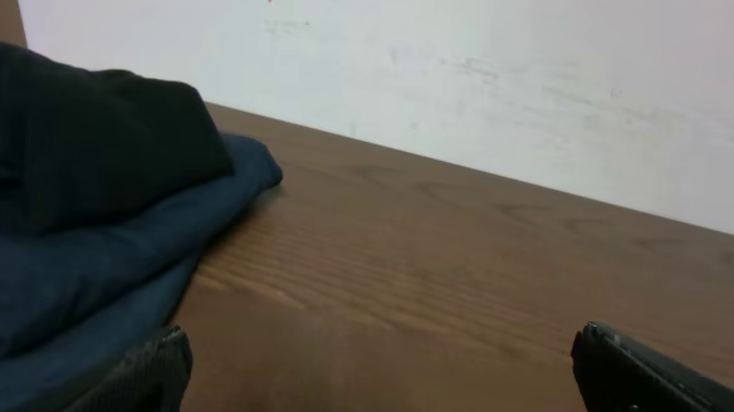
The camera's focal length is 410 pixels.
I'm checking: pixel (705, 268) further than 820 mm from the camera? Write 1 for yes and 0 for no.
0
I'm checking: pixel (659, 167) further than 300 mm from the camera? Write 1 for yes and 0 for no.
1
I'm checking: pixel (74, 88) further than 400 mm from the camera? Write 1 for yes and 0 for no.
0
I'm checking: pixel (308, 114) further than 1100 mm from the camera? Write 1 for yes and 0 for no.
0
